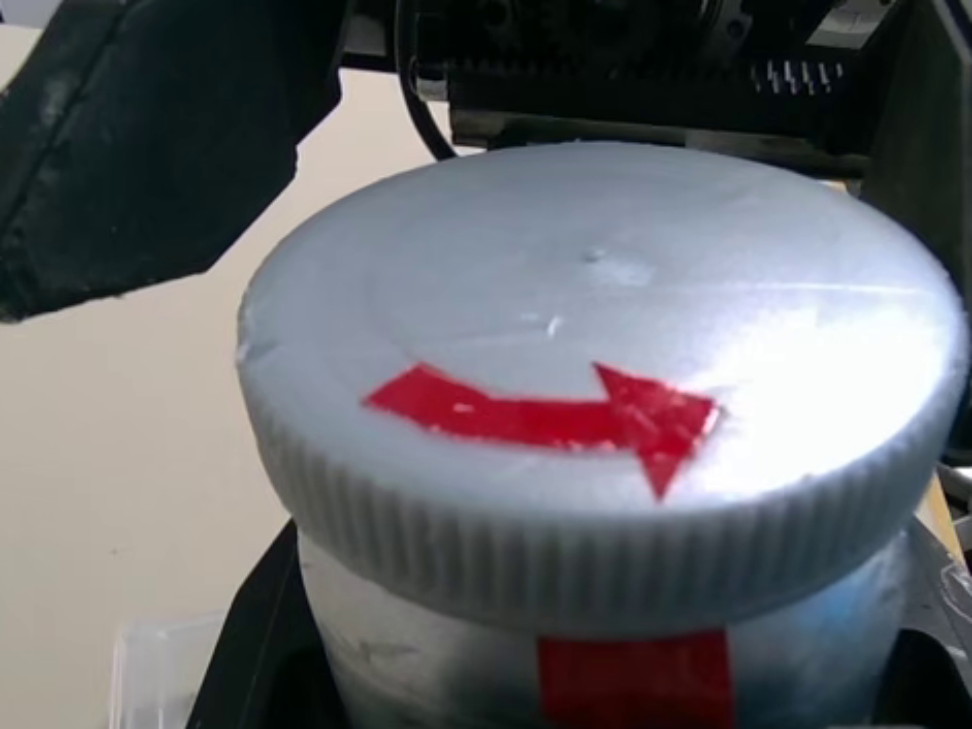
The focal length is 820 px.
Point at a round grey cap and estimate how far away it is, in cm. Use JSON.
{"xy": [599, 389], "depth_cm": 6.0}
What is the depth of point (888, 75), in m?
0.111
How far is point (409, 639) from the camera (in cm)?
6.5
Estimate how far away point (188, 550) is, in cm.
27.2
